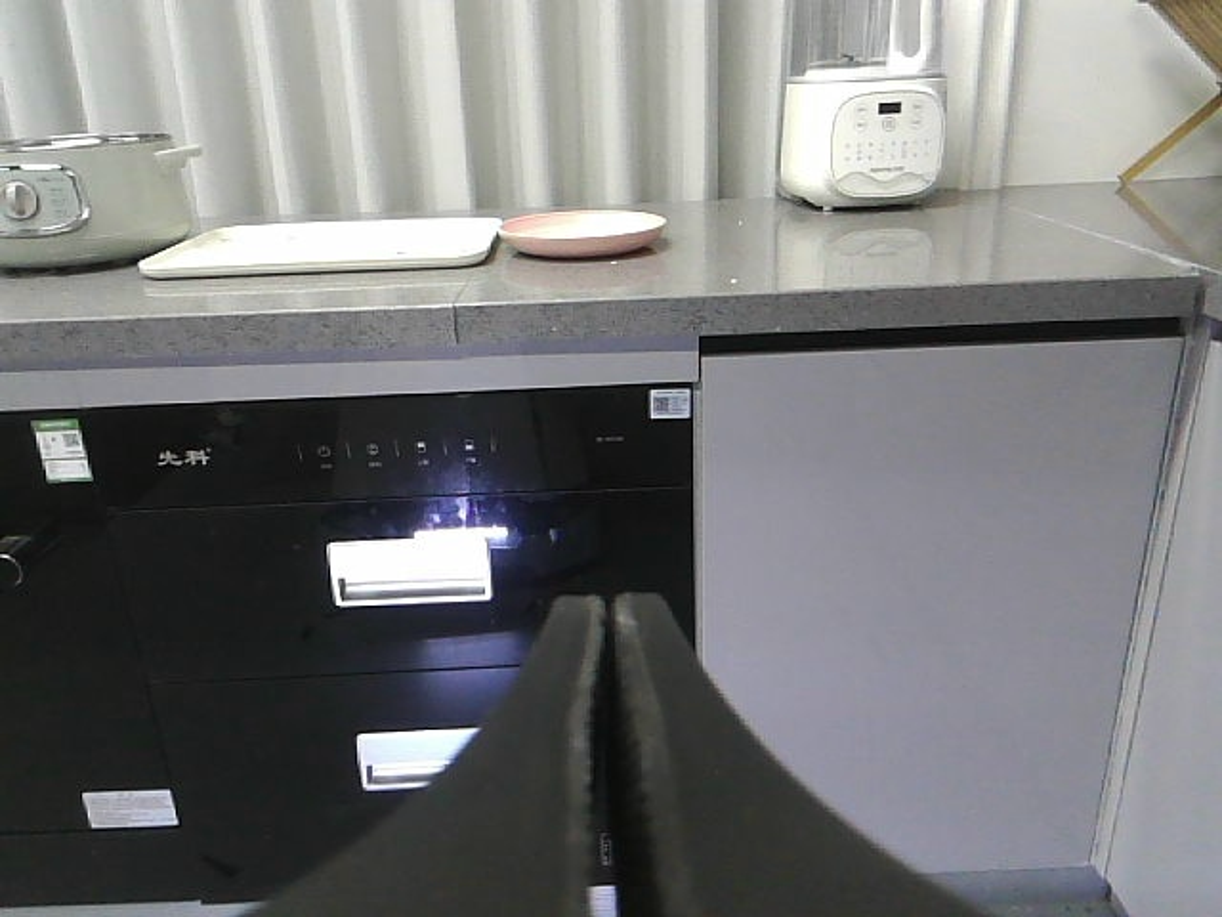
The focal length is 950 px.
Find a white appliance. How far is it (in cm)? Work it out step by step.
Location: (863, 119)
Edges: (785, 104), (944, 104)
Span in pixels = 944 - 785 = 159 px
Actual span ≈ 20.3 cm
Distance = focal length × actual span / span in pixels = 950 × 20.3 / 159 = 121.3 cm
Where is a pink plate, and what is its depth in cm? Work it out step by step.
Location: (569, 234)
Edges: (499, 234), (659, 234)
Span in pixels = 659 - 499 = 160 px
Actual span ≈ 19.4 cm
Distance = focal length × actual span / span in pixels = 950 × 19.4 / 160 = 115.2 cm
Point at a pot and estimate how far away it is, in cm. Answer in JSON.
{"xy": [86, 199], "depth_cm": 103.4}
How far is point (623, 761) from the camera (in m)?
0.086
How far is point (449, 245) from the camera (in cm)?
112.6
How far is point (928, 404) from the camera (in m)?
0.924
